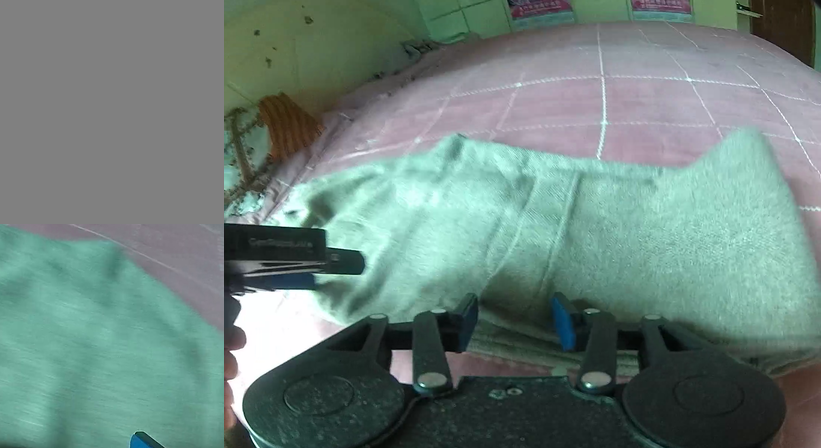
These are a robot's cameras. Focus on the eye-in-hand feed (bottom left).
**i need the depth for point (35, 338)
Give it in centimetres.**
22 cm.

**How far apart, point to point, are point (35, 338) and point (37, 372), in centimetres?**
Estimated: 3 cm.

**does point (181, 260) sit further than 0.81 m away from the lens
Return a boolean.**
False

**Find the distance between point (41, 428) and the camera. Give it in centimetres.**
Around 18 cm.

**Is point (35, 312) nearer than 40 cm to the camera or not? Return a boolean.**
True

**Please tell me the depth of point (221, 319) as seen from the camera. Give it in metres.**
That's 0.35 m.

